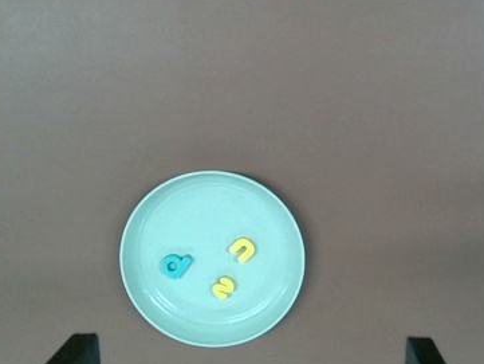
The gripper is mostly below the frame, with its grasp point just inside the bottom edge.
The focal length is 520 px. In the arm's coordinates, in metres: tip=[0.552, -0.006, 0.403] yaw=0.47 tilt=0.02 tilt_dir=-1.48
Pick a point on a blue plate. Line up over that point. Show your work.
Blue plate: at (212, 257)
Going straight down, the gripper lands at: (280, 165)
Offset right in the picture ≈ -0.077 m
Offset up in the picture ≈ -0.101 m
Picture right, in the arm's axes = (cos(yaw), sin(yaw)) = (cos(0.47), sin(0.47)) = (0.892, 0.453)
Picture up, in the arm's axes = (-sin(yaw), cos(yaw)) = (-0.453, 0.892)
Move = offset right × picture right + offset up × picture up = -0.077 × (0.892, 0.453) + (-0.101) × (-0.453, 0.892) = (-0.023, -0.125) m
Goal = tip + move = (0.552, -0.006) + (-0.023, -0.125) = (0.529, -0.131) m
Distance to move = √((-0.023)² + (-0.125)²) = 0.127 m
Lined up before moving (within 0.02 m)? 0.127 ≥ 0.02, so no
